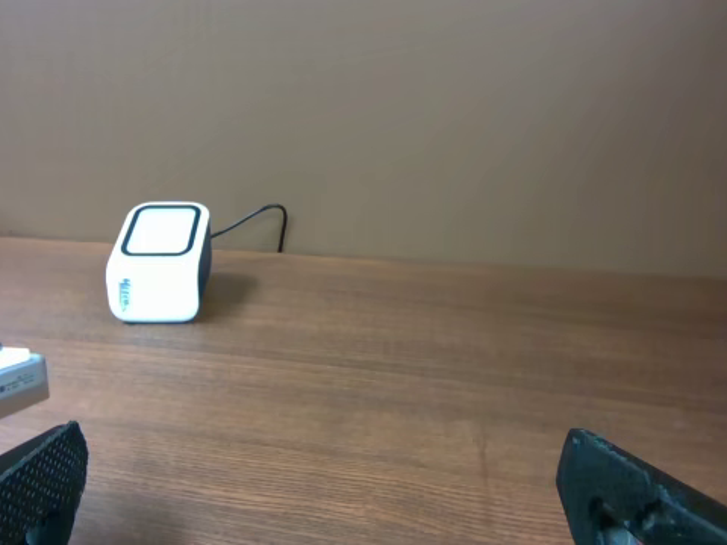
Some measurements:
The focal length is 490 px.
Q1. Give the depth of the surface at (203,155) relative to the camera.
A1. 59.3 centimetres

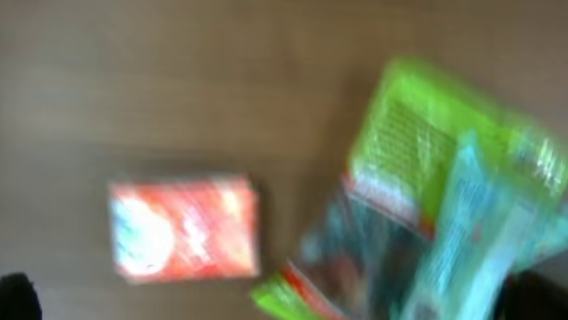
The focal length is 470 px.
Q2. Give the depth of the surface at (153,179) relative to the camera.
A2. 28.6 centimetres

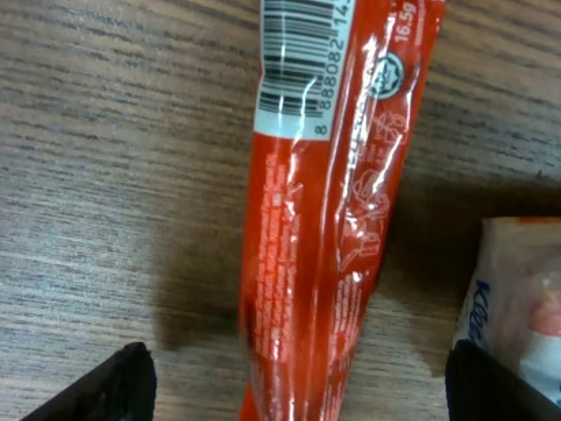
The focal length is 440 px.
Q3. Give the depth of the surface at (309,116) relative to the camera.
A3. 7.5 centimetres

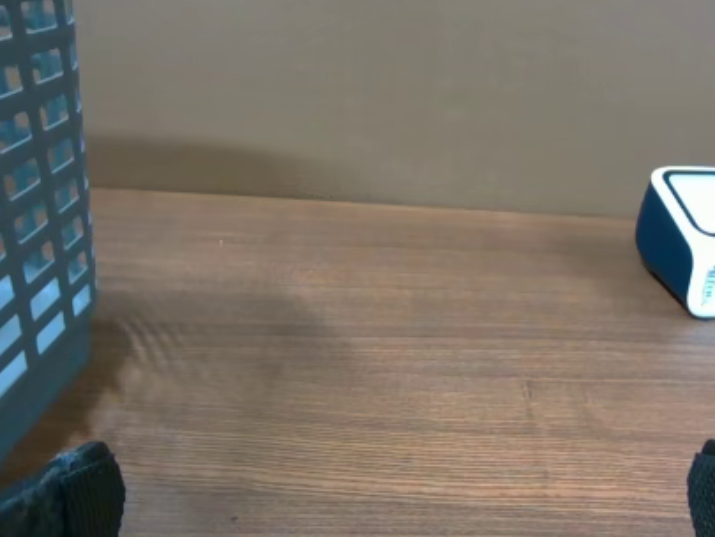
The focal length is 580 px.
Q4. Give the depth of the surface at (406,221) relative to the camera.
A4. 58.6 centimetres

